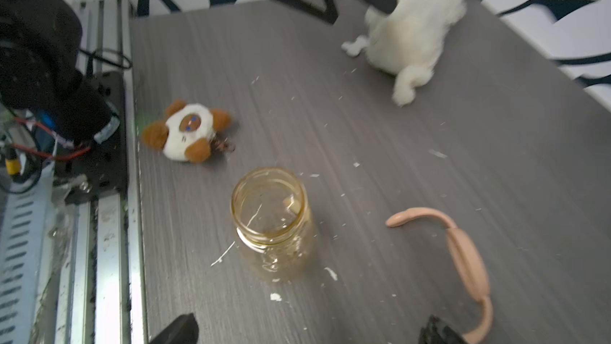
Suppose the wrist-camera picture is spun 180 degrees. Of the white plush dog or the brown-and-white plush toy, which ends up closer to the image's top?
The brown-and-white plush toy
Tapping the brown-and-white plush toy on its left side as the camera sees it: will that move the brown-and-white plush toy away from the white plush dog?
No
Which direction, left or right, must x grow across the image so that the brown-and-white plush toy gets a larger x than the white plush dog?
Left
